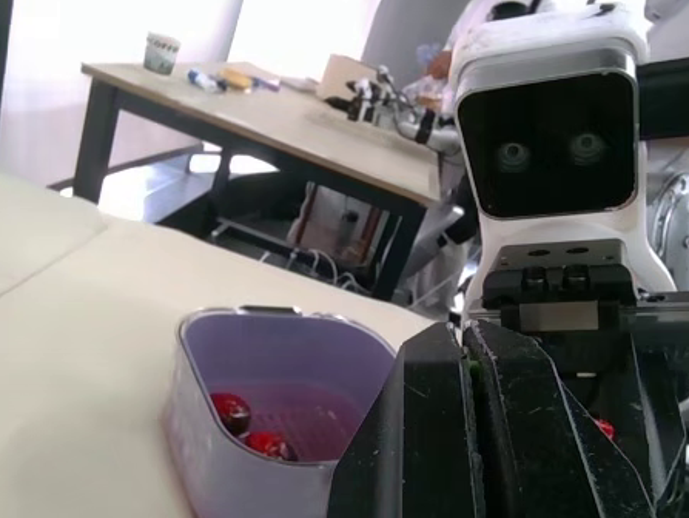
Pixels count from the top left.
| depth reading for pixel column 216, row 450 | 30 cm |
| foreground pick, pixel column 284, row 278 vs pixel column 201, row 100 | Pixel column 284, row 278 |
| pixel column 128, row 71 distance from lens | 128 cm |
